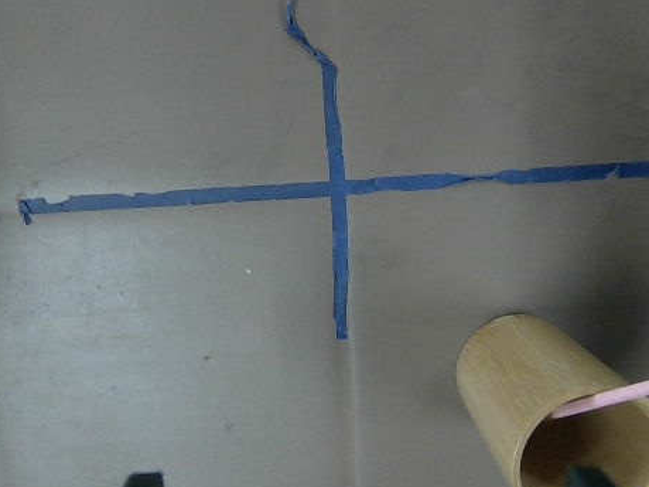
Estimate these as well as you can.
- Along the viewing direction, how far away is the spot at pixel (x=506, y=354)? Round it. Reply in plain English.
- The spot at pixel (x=506, y=354) has a depth from the camera of 38 cm.
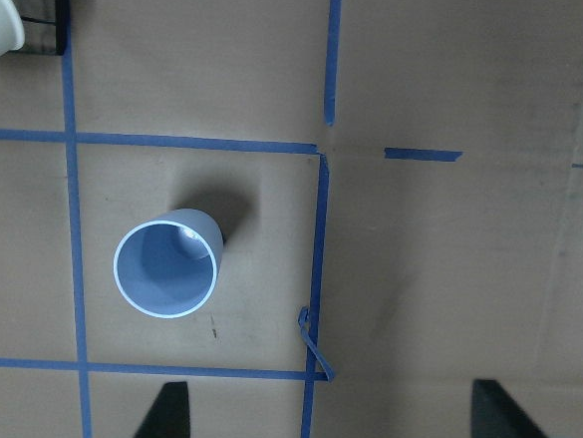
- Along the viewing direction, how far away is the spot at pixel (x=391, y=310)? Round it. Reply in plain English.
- The spot at pixel (x=391, y=310) has a depth from the camera of 47 cm.
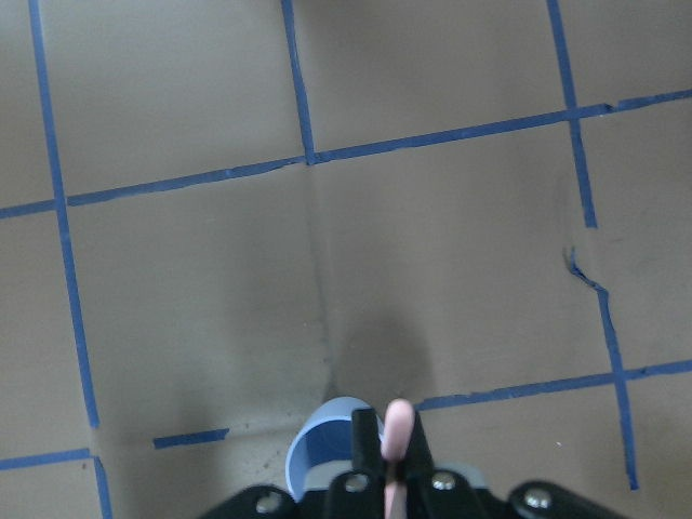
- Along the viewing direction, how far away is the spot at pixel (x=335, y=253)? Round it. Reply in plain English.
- The spot at pixel (x=335, y=253) has a depth from the camera of 46 cm.
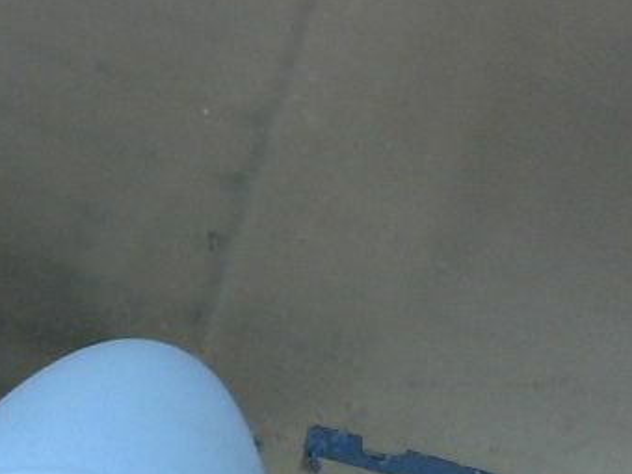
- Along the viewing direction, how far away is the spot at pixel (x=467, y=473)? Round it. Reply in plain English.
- The spot at pixel (x=467, y=473) has a depth from the camera of 29 cm.
